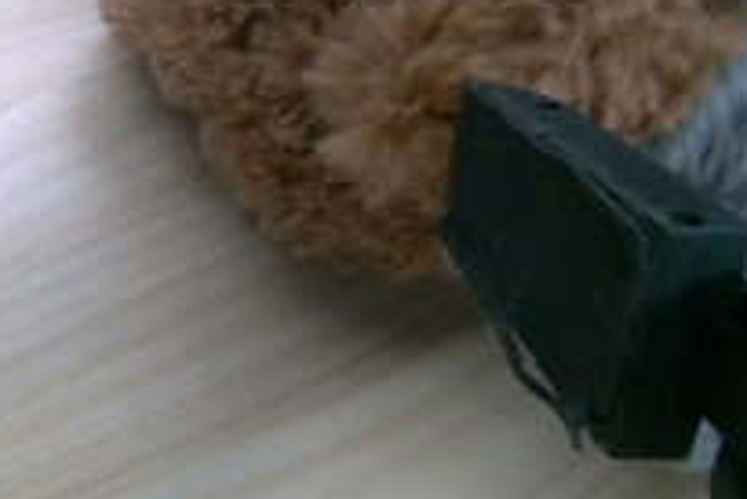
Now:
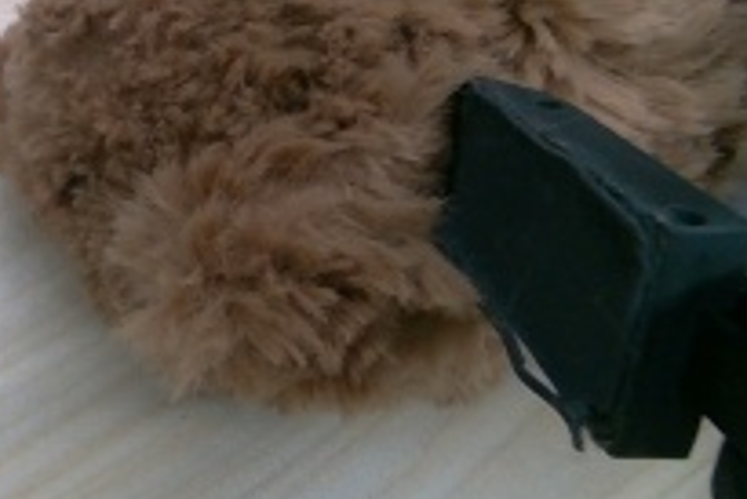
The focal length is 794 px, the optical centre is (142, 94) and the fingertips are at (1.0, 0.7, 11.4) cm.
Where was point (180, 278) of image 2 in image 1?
[396, 105]
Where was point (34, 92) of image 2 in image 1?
out of view
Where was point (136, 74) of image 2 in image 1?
out of view
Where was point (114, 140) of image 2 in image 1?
out of view
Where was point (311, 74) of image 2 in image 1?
out of view
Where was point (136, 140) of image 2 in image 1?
out of view
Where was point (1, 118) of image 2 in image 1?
out of view
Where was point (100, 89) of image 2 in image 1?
out of view
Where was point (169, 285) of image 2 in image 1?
[382, 110]
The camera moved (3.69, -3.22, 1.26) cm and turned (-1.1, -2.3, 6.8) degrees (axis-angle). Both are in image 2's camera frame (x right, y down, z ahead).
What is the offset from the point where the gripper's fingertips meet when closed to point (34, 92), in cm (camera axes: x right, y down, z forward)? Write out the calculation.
In image 1: out of view, so can't triangulate
Depth ≈ 14.4 cm
Right of the camera = (x - centre x) · depth / focal length = (34 - 142) · 14.4 / 794 = -2.0 cm
Down from the camera = (y - centre y) · depth / focal length = (92 - 94) · 14.4 / 794 = 0.0 cm
From the fingertips = (right, down, depth) - fingertips = (-2.0, 0.0, 14.4) - (1.0, 0.7, 11.4) = (-3.0, -0.7, 3.0) cm
Is that point where the fingertips would close? no
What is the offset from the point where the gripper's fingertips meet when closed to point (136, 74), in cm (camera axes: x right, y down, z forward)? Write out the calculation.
In image 1: out of view, so can't triangulate
Depth ≈ 12.0 cm
Right of the camera = (x - centre x) · depth / focal length = (136 - 142) · 12.0 / 794 = -0.1 cm
Down from the camera = (y - centre y) · depth / focal length = (74 - 94) · 12.0 / 794 = -0.3 cm
From the fingertips = (right, down, depth) - fingertips = (-0.1, -0.3, 12.0) - (1.0, 0.7, 11.4) = (-1.1, -1.0, 0.6) cm
Is that point where the fingertips would close? maybe
